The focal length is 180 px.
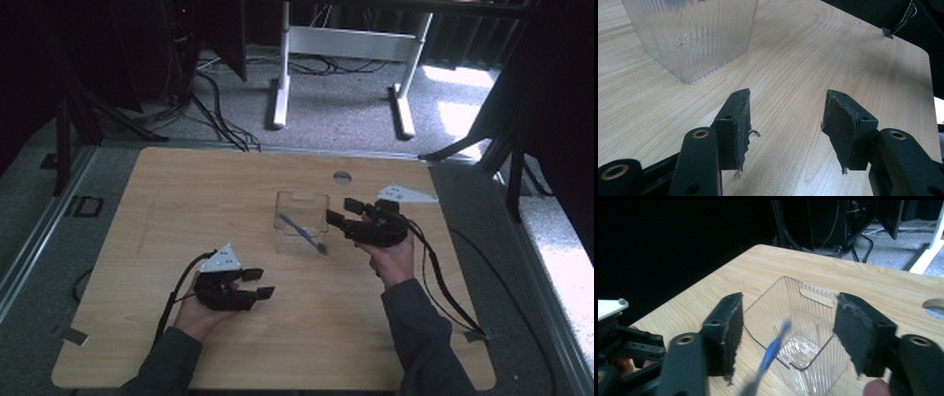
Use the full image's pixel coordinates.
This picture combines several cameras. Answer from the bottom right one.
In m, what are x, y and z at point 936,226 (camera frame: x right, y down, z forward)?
(1.127, -0.489, 1.220)

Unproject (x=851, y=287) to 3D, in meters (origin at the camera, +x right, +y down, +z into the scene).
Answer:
(0.167, -0.022, 0.375)

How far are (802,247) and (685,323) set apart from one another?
1.531 meters

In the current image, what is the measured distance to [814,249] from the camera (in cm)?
175.5

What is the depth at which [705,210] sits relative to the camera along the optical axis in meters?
1.093

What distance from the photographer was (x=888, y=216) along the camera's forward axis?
1472mm

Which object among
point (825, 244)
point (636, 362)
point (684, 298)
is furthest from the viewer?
point (825, 244)

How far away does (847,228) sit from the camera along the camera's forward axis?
151.6 cm

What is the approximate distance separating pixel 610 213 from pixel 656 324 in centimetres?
70.2

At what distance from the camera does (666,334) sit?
41.2 centimetres

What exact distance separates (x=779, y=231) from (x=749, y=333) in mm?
1425

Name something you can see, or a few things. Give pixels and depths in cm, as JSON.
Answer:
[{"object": "box", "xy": [814, 296], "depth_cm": 23.3}]

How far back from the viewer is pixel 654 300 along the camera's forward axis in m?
1.017

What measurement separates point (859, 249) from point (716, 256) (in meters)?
1.245

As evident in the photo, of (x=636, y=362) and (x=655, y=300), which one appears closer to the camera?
(x=636, y=362)

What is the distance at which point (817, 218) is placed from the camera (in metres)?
1.599

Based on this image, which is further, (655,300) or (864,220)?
(864,220)

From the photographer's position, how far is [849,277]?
0.403 m
